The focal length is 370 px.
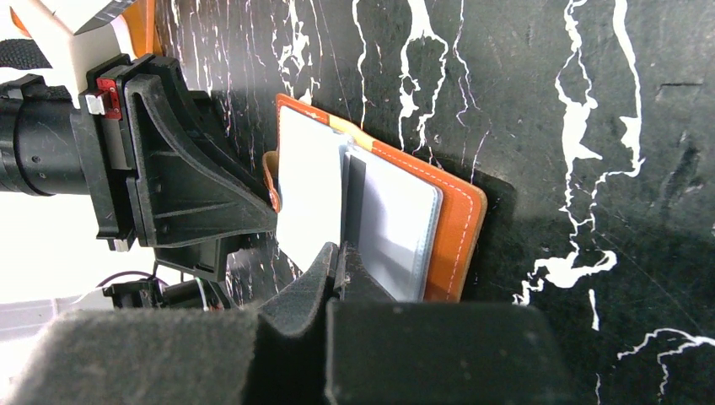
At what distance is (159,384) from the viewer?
0.03 meters

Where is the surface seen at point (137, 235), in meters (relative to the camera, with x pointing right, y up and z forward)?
(-0.133, -0.018, 0.219)

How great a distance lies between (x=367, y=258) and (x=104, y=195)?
0.483 feet

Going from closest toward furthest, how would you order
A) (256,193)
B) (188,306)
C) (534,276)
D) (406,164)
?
(534,276), (406,164), (256,193), (188,306)

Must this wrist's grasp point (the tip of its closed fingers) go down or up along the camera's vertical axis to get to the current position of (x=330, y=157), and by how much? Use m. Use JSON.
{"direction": "up", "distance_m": 0.041}

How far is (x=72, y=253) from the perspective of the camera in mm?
718

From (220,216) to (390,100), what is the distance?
0.14 meters

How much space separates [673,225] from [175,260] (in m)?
0.37

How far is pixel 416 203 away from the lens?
135 mm

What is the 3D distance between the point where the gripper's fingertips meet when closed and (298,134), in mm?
79

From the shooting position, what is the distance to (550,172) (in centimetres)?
10.1

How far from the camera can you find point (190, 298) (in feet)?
1.80

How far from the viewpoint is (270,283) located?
326 mm

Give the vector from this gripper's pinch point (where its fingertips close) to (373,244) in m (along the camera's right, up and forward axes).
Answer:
(0.015, 0.001, 0.014)

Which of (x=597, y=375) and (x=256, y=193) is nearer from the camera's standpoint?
(x=597, y=375)

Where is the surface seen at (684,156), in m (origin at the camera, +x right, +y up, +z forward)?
(0.070, 0.011, 0.077)

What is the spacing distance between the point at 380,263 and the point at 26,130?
0.628 feet

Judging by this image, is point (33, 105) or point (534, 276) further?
point (33, 105)

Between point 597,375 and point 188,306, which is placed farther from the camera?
point 188,306

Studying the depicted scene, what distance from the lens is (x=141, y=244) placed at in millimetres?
222

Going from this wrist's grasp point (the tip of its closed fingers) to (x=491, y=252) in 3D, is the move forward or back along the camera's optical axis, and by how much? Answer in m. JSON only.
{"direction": "back", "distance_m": 0.027}

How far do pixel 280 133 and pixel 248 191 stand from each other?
0.04m

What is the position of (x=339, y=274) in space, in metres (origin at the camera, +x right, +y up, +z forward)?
(-0.005, -0.020, 0.105)

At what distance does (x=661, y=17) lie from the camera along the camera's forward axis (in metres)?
0.08

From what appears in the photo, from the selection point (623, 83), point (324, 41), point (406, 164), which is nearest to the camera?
point (623, 83)

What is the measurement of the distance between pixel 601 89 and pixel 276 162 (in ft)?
0.60

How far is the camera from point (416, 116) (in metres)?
0.14
